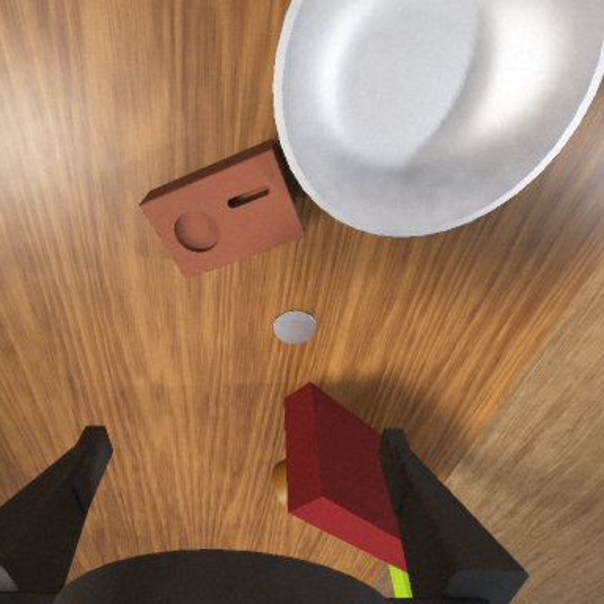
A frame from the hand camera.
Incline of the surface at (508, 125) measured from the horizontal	43 degrees
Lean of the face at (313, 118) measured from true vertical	48 degrees
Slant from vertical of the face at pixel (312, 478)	1 degree
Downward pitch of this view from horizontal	54 degrees
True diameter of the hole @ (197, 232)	2.1 centimetres
